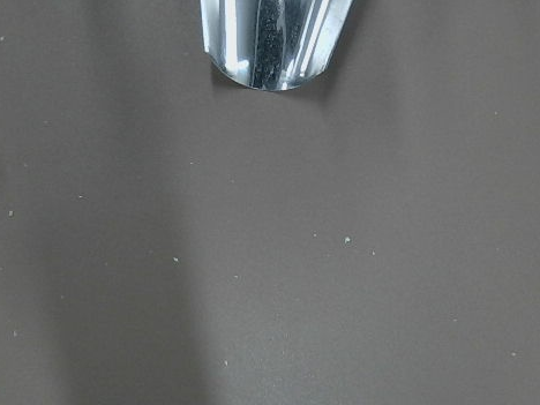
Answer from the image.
How far is the spot at (244, 355) from where the picture was taken?
Roughly 32.8 centimetres from the viewpoint.
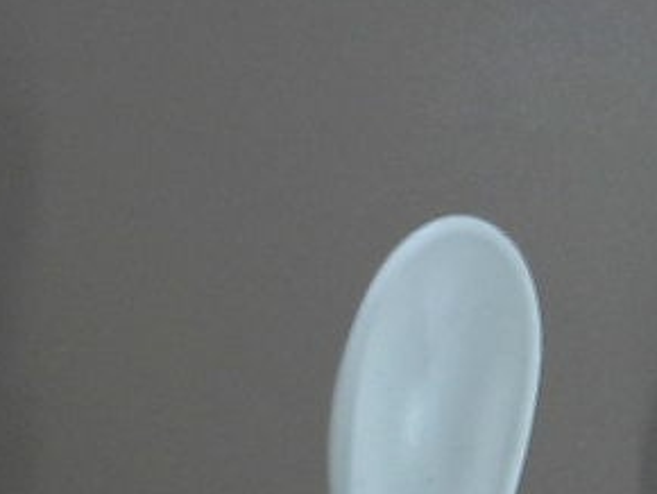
How far is the spot at (275, 209) from where the picture was taken?
Roughly 30.4 centimetres from the viewpoint.
